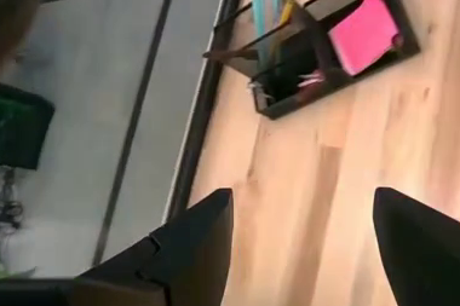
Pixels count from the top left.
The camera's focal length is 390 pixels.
Question for the scene: gripper goes 8 inches ahead in its facing direction — is the organizer located at x=295, y=45 still beyond it?
yes
